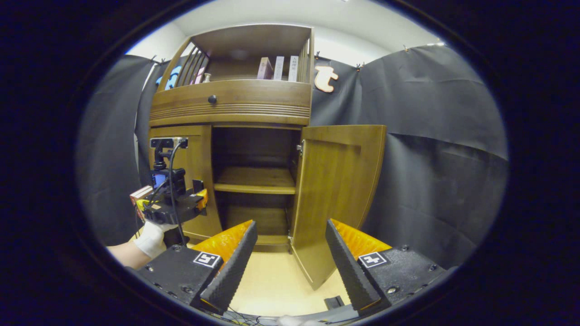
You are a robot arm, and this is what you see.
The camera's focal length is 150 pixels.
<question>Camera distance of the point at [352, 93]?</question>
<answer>about 955 mm</answer>
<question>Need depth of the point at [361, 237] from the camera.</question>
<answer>about 100 mm</answer>
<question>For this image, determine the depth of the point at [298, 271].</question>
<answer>about 439 mm</answer>
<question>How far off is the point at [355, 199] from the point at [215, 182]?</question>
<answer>about 444 mm</answer>
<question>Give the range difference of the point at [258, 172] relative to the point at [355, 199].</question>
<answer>about 424 mm</answer>
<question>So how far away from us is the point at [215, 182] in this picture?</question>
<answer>about 456 mm</answer>
